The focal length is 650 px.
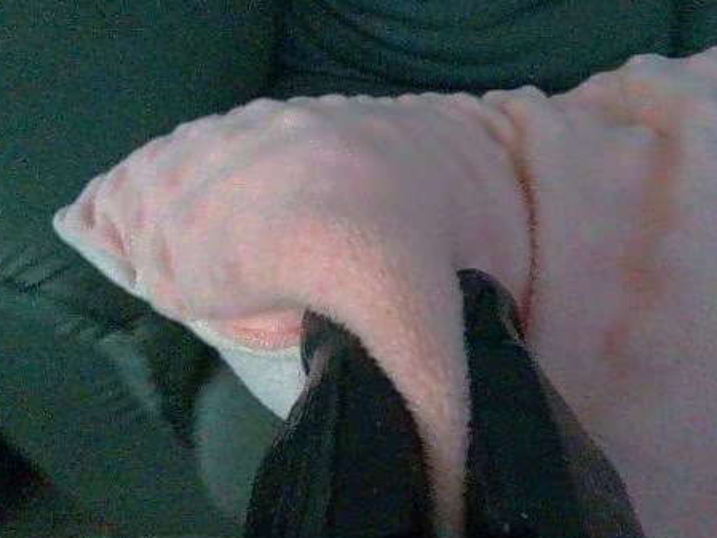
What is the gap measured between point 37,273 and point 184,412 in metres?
0.148

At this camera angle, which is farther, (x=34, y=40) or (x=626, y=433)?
(x=34, y=40)

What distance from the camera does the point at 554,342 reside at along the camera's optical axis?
0.101m

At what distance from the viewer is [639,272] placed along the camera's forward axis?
112 millimetres

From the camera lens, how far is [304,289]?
7.7cm

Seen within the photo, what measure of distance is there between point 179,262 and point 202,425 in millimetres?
354

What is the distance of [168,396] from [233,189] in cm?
35.5

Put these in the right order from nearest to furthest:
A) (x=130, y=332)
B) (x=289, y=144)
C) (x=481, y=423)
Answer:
(x=481, y=423)
(x=289, y=144)
(x=130, y=332)

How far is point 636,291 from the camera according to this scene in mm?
109

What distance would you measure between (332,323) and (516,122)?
0.278 feet

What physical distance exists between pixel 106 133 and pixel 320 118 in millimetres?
343

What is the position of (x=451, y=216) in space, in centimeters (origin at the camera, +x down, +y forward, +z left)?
(-0.8, 9.9, -1.4)

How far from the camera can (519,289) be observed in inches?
4.15

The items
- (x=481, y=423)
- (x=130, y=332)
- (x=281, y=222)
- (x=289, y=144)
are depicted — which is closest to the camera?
(x=481, y=423)

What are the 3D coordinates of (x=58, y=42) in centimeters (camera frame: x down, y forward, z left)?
(-16.2, 46.3, 21.4)

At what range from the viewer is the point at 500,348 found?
6.9 cm

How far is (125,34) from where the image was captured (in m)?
0.496

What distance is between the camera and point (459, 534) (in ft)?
0.205

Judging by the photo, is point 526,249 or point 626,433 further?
point 526,249

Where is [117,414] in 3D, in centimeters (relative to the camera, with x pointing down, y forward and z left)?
(11.4, 51.2, 18.9)

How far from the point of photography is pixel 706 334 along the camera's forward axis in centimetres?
10.1

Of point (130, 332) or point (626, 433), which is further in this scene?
point (130, 332)
